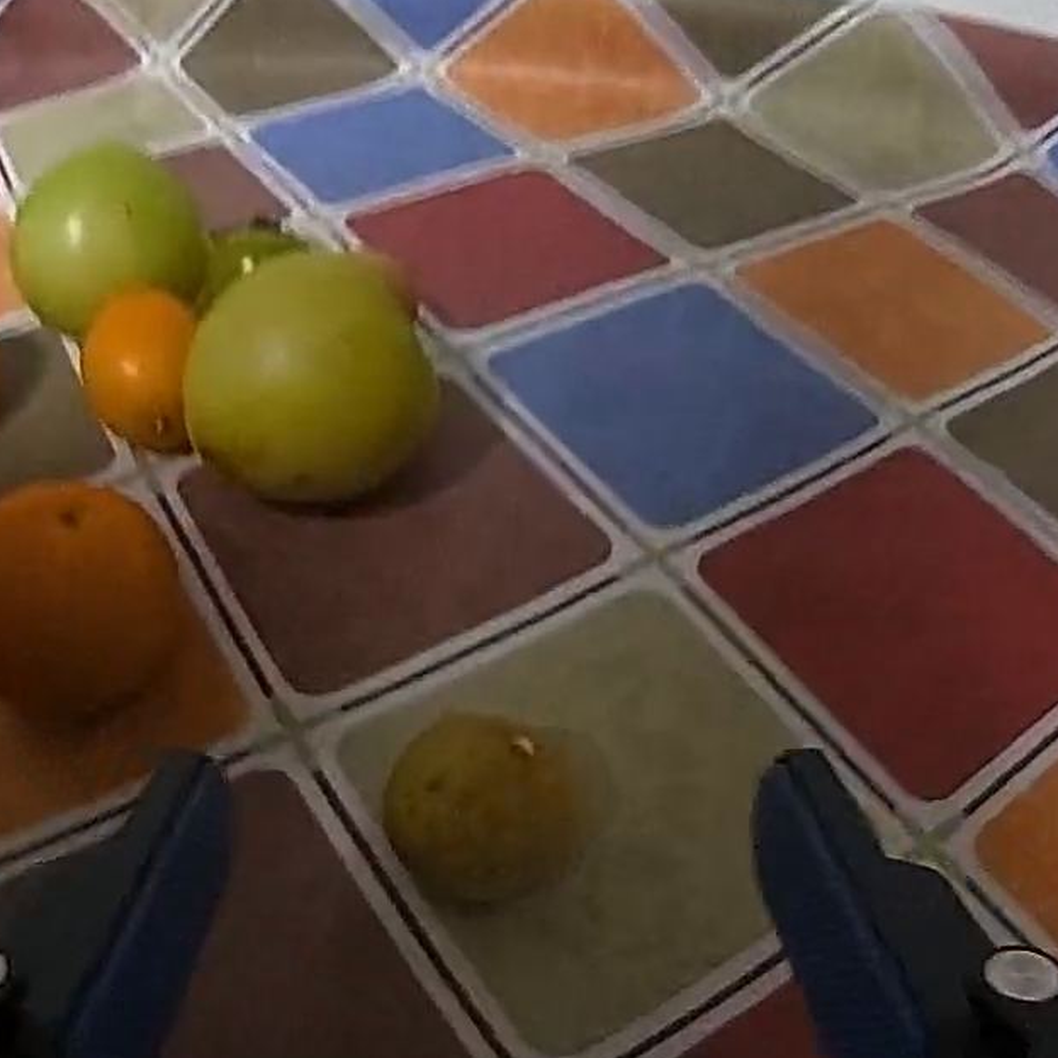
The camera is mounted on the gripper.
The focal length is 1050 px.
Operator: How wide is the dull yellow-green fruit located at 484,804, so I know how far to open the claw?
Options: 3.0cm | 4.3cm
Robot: 3.0cm
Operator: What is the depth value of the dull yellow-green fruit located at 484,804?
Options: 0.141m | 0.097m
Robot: 0.141m
